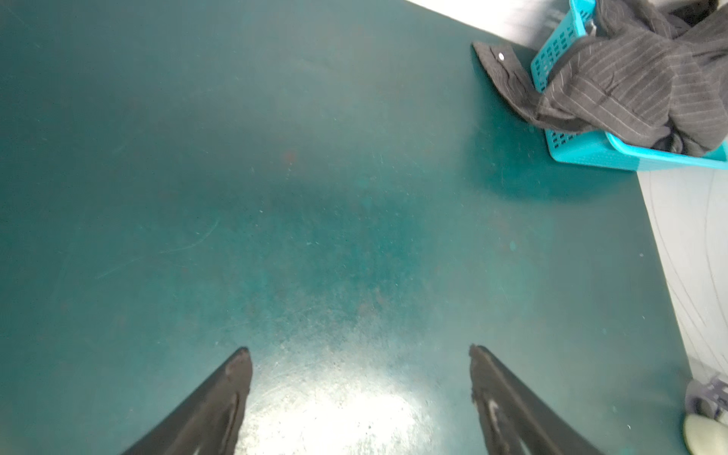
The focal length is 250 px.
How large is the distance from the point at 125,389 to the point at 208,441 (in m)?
0.22

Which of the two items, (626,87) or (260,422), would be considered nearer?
(260,422)

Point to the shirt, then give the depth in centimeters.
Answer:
(614, 86), 32.8 centimeters

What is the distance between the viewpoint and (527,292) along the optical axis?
0.37m

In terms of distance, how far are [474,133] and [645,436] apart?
504 mm

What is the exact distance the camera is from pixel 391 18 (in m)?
0.39

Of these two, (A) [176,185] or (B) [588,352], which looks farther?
(B) [588,352]

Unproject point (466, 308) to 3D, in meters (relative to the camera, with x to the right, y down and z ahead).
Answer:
(0.138, 0.105, 0.330)

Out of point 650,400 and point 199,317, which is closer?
point 199,317

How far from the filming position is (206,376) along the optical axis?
0.746 ft

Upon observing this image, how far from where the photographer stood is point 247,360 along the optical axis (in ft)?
0.30

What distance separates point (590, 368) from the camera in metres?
0.38

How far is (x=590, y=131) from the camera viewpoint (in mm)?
372

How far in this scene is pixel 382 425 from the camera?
0.27 m

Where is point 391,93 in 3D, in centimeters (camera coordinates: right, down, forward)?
(4.4, -17.1, 36.2)

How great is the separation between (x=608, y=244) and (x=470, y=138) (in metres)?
0.32

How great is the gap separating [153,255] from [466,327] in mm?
353

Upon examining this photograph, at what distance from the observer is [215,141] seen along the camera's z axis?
0.892 feet
